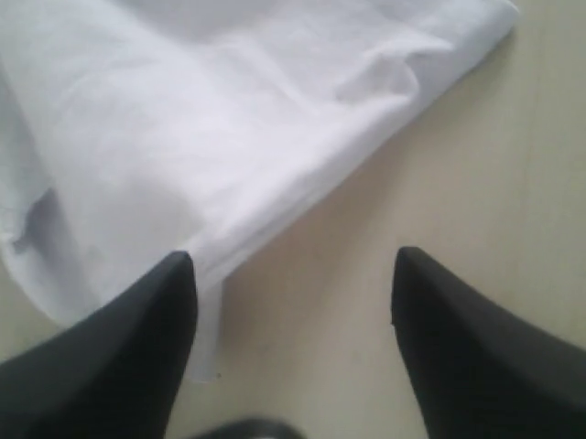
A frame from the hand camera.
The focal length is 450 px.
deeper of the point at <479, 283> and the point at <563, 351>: The point at <479, 283>
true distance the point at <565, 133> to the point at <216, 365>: 15.8 cm
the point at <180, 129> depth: 17.4 cm
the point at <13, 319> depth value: 23.9 cm
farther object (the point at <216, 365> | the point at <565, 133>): The point at <216, 365>
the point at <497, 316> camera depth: 8.5 cm
